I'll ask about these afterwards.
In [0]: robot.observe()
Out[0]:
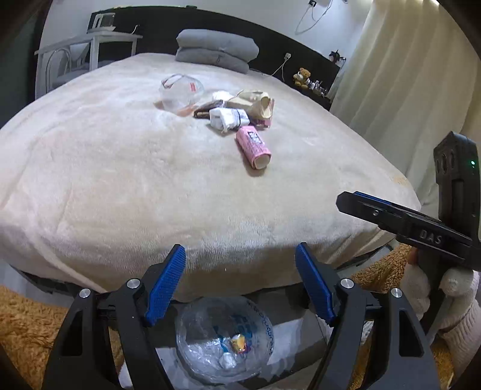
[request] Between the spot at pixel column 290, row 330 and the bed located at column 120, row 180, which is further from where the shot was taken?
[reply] the spot at pixel column 290, row 330
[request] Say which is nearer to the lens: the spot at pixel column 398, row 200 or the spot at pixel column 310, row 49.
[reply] the spot at pixel column 398, row 200
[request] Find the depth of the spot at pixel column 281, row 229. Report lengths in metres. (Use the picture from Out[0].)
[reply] 0.222 m
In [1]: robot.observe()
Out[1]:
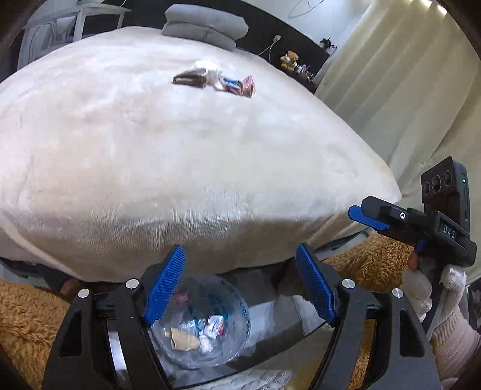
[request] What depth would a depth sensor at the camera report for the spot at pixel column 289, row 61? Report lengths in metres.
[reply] 1.643 m
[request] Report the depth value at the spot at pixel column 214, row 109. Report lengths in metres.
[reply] 0.237 m
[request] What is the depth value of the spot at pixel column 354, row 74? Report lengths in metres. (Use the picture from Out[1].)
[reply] 1.366 m
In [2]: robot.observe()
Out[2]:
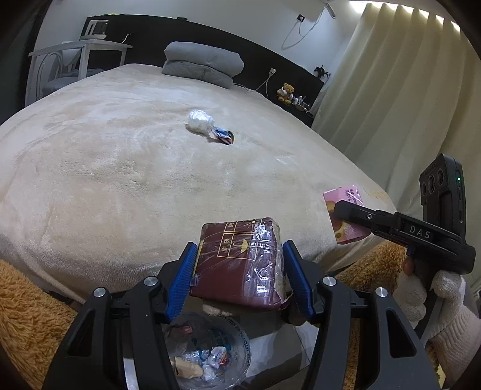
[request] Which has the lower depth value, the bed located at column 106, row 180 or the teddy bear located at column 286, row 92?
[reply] the bed
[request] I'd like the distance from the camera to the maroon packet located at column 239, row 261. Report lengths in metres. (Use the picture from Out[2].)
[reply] 0.097 m
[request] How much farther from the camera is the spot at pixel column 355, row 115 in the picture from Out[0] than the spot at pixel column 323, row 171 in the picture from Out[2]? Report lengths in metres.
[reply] 1.061 m
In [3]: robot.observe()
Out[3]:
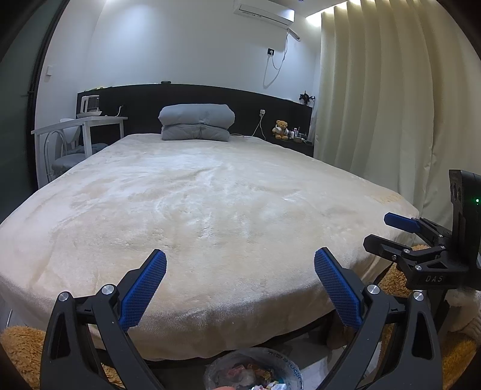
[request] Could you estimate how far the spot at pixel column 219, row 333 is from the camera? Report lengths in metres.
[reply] 0.217 m
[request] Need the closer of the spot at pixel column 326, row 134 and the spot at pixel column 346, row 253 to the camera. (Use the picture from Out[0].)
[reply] the spot at pixel column 346, row 253
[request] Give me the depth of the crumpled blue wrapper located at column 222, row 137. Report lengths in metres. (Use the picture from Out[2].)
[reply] 0.364 m
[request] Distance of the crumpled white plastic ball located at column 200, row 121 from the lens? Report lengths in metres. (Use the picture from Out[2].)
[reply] 0.363 m
